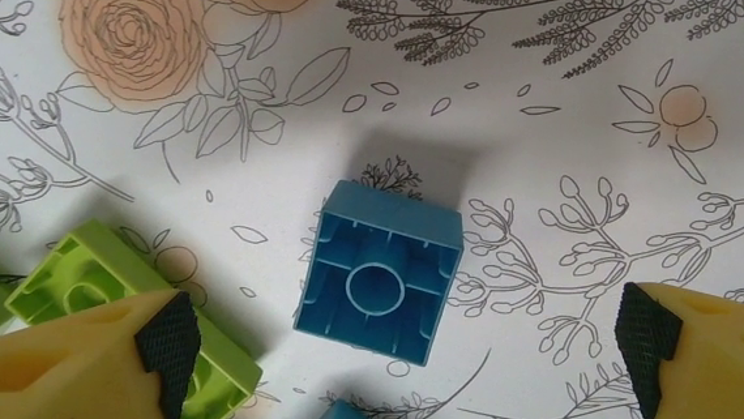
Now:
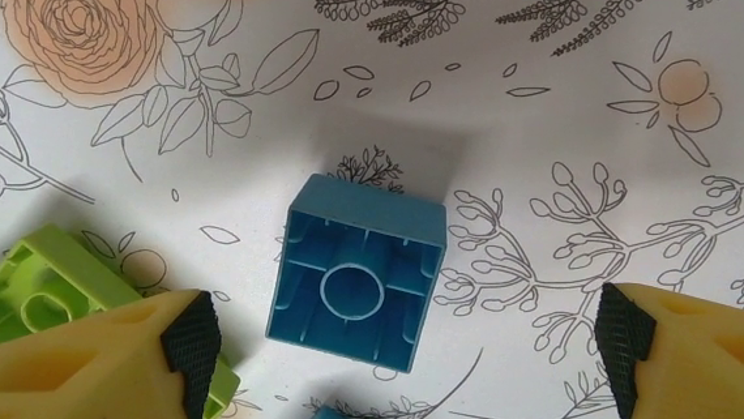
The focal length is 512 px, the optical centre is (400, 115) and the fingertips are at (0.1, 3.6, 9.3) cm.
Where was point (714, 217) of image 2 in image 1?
[709, 231]
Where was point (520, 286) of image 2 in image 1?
[527, 290]
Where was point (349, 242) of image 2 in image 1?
[372, 243]
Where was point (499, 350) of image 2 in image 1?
[506, 350]
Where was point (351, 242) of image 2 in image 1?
[375, 243]
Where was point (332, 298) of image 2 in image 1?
[355, 294]
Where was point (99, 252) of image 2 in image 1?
[136, 247]
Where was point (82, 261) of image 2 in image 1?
[122, 255]
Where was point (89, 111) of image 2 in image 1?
[134, 116]
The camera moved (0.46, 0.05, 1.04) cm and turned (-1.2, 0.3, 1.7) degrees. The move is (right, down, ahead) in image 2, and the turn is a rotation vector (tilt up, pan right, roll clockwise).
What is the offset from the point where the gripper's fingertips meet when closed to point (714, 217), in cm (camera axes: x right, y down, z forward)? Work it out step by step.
Match in image 1: (709, 231)
Lens distortion: small
With the camera's turn undone = (709, 231) rotated by (1.2, -0.3, -1.7) degrees = (707, 210)
Shift in x = 707 - 714 = -7 px, too small to triangulate
Estimated depth ≈ 11.7 cm
Right of the camera = (x - centre x) * depth / focal length = (714 - 400) * 11.7 / 512 = 7.2 cm
Down from the camera = (y - centre y) * depth / focal length = (217 - 115) * 11.7 / 512 = 2.3 cm
Offset = (right, down, depth) - fingertips = (7.2, 2.3, 11.7) - (0.1, 3.6, 9.3) = (7.1, -1.3, 2.4) cm
Would closing now pinch that exact spot? no
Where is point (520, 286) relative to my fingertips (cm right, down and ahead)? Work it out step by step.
Match in image 1: (527, 290)
Lens distortion: small
With the camera's turn undone = (527, 290) rotated by (1.2, -0.3, -1.7) degrees = (528, 274)
Shift in y = 274 - 286 = -12 px
Pixels from centre = 274 - 115 = 159 px
Depth = (focal length * move down - pixels from centre * move ahead) / shift = (512 * 0.05 - 159 * 1.04) / (-12) = (25.6 - 165.36) / (-12) = -139.76 / (-12) = 11.6 cm
Right of the camera = (x - centre x) * depth / focal length = (520 - 400) * 11.6 / 512 = 2.7 cm
Down from the camera = (y - centre y) * depth / focal length = (286 - 115) * 11.6 / 512 = 3.9 cm
Offset = (right, down, depth) - fingertips = (2.7, 3.9, 11.6) - (0.1, 3.6, 9.3) = (2.6, 0.3, 2.3) cm
Would closing now pinch that exact spot? no
